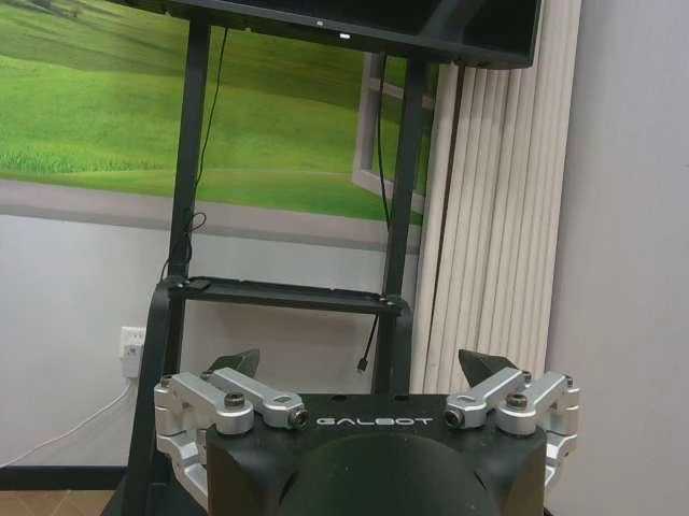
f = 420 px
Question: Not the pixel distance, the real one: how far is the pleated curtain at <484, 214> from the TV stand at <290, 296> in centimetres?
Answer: 54.7

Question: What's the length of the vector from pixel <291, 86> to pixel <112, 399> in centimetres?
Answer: 94.5

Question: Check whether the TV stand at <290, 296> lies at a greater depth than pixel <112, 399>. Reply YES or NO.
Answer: NO

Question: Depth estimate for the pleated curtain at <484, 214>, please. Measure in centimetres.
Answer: 108.2

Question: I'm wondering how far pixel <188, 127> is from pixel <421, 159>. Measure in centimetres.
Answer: 61.5

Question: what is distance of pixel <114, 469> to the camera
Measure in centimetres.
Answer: 109.1

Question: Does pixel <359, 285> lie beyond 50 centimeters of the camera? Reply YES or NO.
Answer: YES

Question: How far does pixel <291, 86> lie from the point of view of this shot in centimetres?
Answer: 110.7

